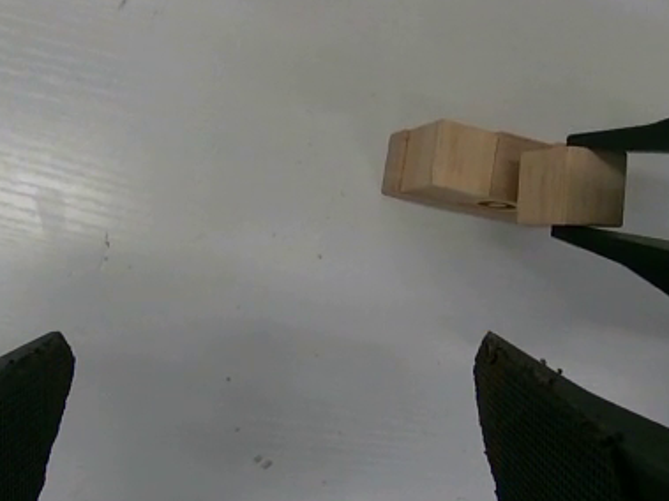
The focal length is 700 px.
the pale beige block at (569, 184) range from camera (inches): 10.4
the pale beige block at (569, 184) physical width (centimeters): 3.9
